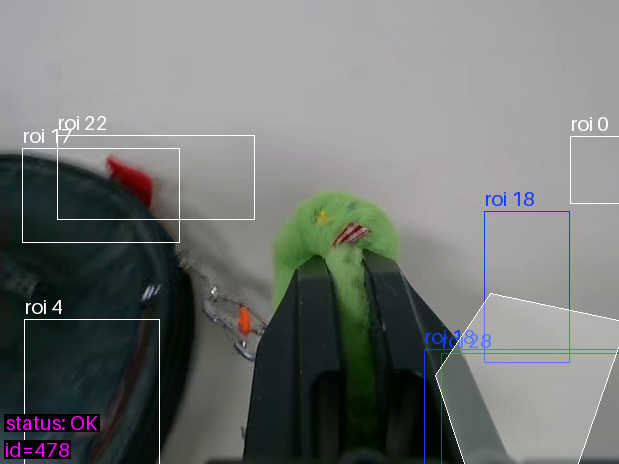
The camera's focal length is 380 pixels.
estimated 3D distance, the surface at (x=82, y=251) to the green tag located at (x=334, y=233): 0.109 m
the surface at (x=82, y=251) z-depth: 0.147 m
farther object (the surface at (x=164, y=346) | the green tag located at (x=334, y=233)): The surface at (x=164, y=346)
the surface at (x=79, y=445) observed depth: 0.113 m
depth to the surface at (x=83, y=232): 0.150 m
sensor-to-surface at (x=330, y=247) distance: 0.087 m
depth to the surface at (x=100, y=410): 0.117 m
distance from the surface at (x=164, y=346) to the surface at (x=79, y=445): 0.036 m
